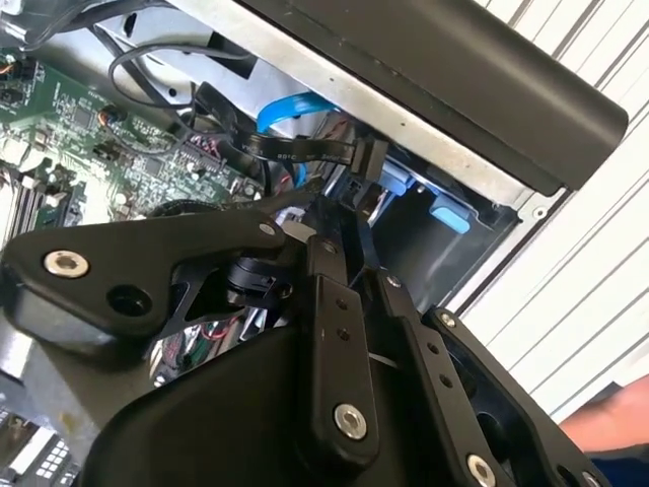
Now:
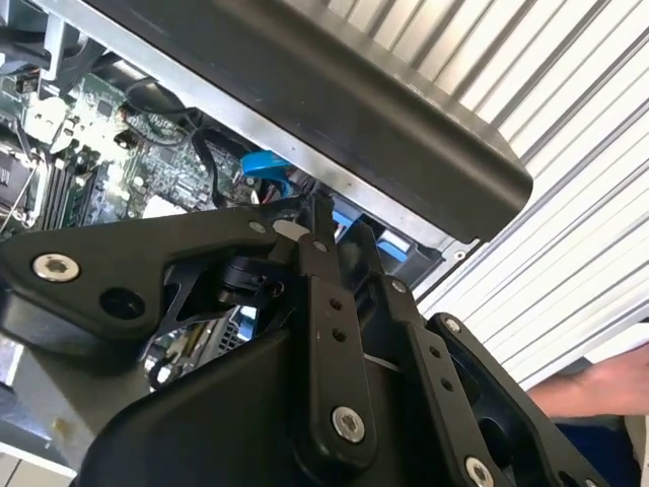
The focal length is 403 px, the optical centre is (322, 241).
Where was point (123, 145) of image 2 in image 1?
[103, 156]
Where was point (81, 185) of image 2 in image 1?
[53, 206]
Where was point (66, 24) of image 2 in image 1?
out of view
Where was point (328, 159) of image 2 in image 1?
[376, 92]
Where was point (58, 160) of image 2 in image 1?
[26, 178]
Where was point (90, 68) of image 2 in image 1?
[68, 22]
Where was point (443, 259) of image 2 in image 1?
[519, 220]
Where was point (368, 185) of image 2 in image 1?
[426, 124]
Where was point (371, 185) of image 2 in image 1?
[430, 123]
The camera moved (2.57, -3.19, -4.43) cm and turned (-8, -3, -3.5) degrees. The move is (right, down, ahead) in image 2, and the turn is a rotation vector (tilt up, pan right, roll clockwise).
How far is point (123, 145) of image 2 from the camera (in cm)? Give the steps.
In image 1: (103, 156)
Lens distortion: small
Without the rotation = (103, 156) rotated by (8, 3, 3.5) degrees = (128, 85)
Parallax in y = 85 - 145 = -60 px
Pixels from centre = 85 - 241 = -156 px
Depth = (focal length * move down - pixels from centre * move ahead) / parallax = (403 * (-3.19) - (-156) * (-4.43)) / (-60) = (-1285.57 - 691.08) / (-60) = -1976.65 / (-60) = 32.9 cm
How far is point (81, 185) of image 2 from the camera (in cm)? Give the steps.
In image 1: (53, 206)
Lens distortion: small
Without the rotation = (53, 206) rotated by (8, 3, 3.5) degrees = (81, 135)
Parallax in y = 135 - 185 = -50 px
Pixels from centre = 135 - 241 = -106 px
Depth = (focal length * move down - pixels from centre * move ahead) / parallax = (403 * (-3.19) - (-106) * (-4.43)) / (-50) = (-1285.57 - 469.58) / (-50) = -1755.15 / (-50) = 35.1 cm
